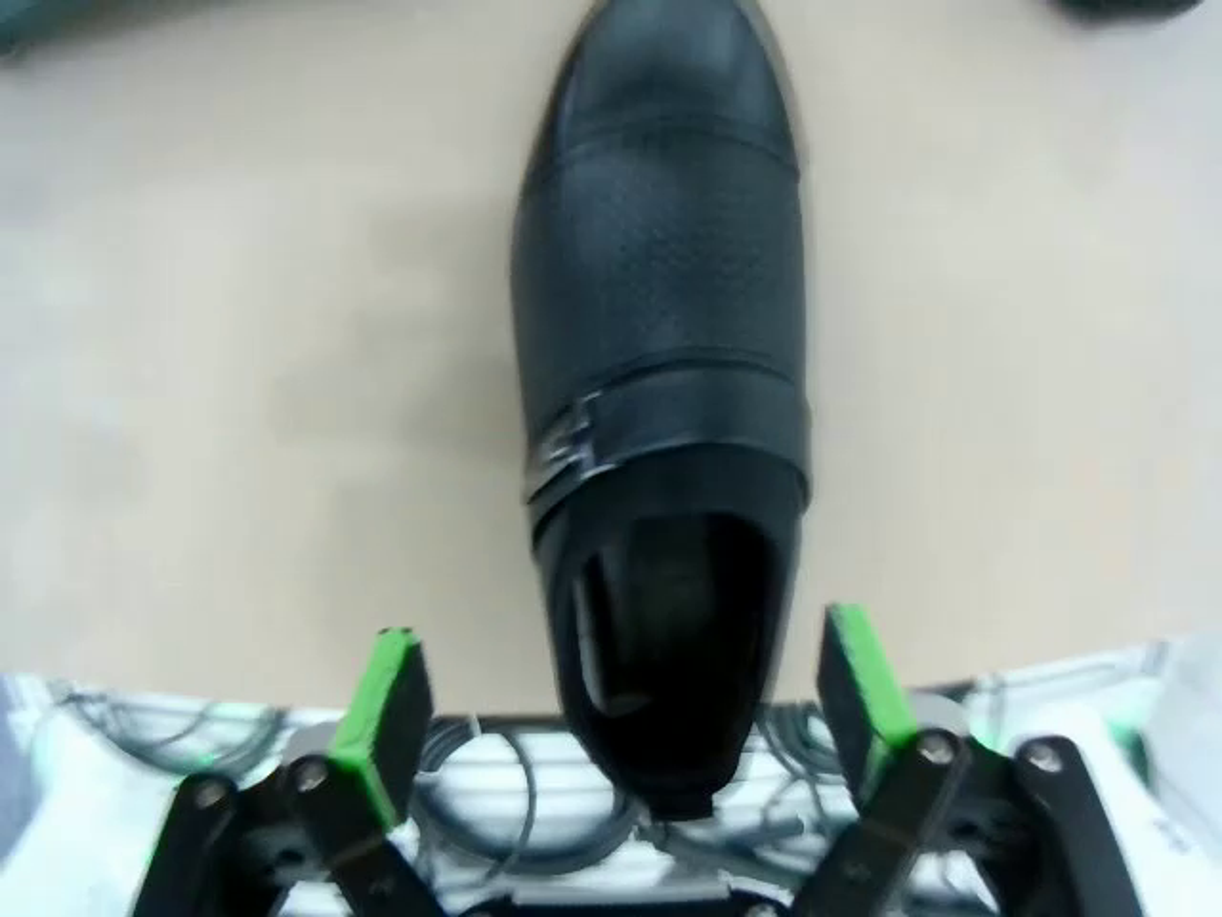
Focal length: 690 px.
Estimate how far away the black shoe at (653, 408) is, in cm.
19.9
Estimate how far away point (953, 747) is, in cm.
8.5
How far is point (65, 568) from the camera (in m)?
0.256
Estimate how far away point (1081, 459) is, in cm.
27.2
